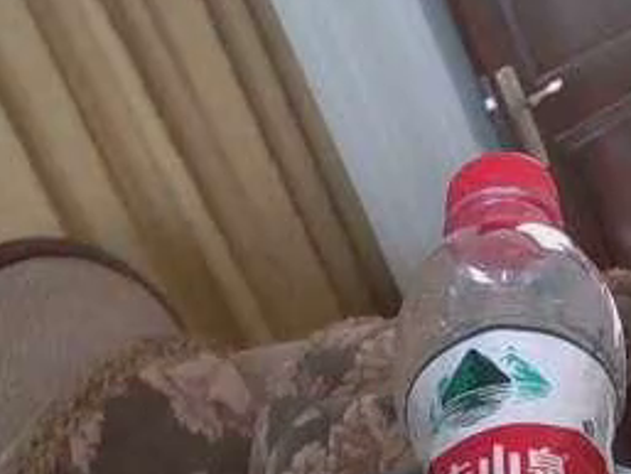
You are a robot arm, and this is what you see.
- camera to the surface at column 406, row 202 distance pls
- 2.33 m.
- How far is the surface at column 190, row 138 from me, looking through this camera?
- 2.68 m.
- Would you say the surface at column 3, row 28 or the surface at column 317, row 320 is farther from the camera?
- The surface at column 317, row 320.
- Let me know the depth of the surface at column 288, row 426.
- 1.27 m.
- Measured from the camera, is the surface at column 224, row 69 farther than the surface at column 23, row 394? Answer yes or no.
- Yes.
